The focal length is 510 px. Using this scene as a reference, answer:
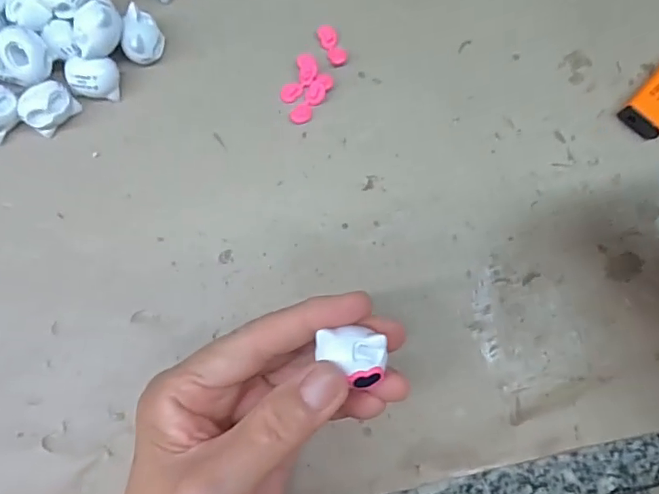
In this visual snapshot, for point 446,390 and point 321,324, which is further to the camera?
point 446,390

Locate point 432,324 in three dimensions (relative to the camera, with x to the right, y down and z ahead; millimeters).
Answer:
(51, 38, 252)

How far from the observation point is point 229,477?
0.159 meters

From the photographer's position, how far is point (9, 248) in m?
0.256

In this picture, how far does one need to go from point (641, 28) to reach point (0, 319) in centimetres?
37.2

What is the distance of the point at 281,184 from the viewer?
259mm

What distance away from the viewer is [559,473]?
248mm

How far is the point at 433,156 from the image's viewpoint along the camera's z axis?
0.266 meters

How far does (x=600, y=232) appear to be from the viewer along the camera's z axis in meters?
0.263

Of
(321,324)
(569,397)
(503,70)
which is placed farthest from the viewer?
(503,70)

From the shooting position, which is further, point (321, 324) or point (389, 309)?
point (389, 309)

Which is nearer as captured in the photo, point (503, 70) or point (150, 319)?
point (150, 319)

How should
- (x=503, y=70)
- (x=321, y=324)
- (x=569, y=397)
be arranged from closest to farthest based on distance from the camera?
(x=321, y=324) < (x=569, y=397) < (x=503, y=70)

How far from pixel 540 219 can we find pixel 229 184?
16.1cm

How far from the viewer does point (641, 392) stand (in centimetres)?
24.7

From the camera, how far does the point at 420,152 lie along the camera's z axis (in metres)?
0.266

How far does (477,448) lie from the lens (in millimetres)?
243

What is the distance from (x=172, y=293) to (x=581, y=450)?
0.216m

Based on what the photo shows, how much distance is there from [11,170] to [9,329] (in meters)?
0.083

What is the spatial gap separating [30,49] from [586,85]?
28.4 centimetres

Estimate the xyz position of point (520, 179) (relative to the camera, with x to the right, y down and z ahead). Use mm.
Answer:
(100, -35, 266)

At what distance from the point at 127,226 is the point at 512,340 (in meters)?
0.200

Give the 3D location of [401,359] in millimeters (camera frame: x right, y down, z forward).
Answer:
(35, 55, 249)
